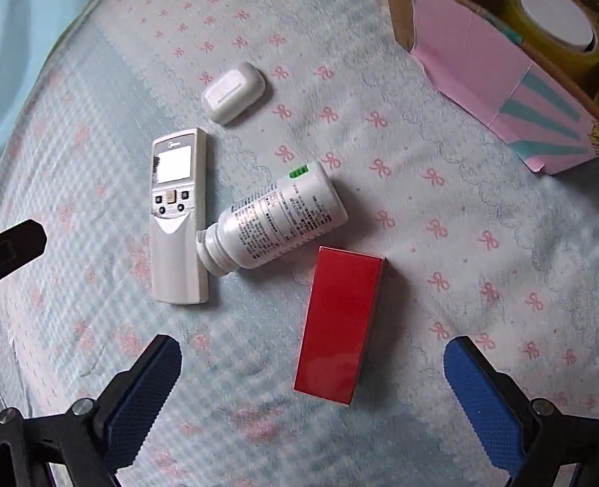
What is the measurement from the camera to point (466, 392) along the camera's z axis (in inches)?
3.36

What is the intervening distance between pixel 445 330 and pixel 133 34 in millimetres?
474

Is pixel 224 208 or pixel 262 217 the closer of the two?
pixel 262 217

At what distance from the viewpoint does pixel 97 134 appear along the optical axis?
312 mm

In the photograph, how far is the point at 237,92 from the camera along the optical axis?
24.4cm

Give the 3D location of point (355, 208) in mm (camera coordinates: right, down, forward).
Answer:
(41, -26, 229)

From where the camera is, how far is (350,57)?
22.6cm

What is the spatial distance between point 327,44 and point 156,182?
194mm

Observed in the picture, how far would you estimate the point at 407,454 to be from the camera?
0.196 meters

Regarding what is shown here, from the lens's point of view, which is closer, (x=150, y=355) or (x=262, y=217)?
(x=150, y=355)

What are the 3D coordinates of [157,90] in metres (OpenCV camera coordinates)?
(-0.153, -0.163, 0.286)

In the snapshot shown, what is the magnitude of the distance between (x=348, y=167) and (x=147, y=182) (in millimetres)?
194

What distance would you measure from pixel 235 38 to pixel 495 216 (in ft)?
0.902

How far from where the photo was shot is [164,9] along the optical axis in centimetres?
28.9

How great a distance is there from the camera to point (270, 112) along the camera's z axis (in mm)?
250

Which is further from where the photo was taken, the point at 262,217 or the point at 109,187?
the point at 109,187

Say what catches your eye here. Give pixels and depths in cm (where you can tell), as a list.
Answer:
- cardboard box [479,54]: 14.0 cm
- red box [341,325]: 19.2 cm
- tape roll [556,26]
- white pill bottle [276,220]: 20.4 cm
- white remote [177,215]: 25.9 cm
- white earbud case [233,91]: 24.4 cm

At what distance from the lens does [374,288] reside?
0.617 feet
